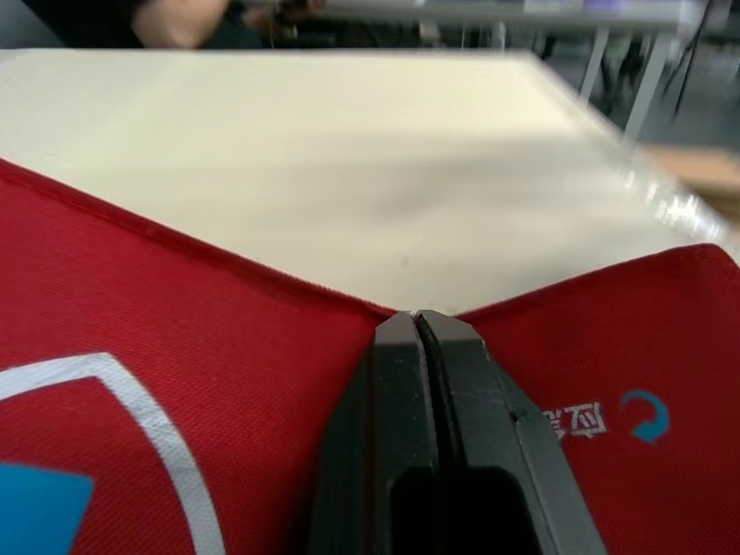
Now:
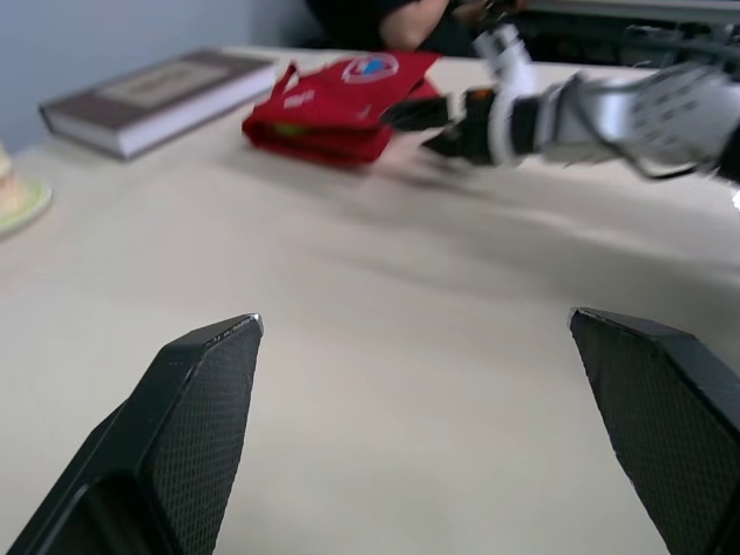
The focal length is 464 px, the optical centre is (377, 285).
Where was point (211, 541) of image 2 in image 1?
on the gripper
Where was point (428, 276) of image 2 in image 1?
hidden
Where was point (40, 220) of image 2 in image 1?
out of view
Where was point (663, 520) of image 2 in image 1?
on the gripper
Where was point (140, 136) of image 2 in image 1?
out of view
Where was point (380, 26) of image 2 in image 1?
[132, 23]
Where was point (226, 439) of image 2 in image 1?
on the gripper
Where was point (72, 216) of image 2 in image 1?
out of view
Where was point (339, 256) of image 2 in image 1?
out of view
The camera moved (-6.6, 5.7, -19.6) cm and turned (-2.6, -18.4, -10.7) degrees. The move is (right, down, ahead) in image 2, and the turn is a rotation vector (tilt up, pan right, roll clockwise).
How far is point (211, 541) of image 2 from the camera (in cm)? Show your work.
In image 1: it moves with the camera, so can't triangulate
Depth ≈ 7.3 cm
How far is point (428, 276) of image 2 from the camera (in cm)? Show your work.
In image 1: hidden, so can't triangulate
Depth ≈ 32.9 cm
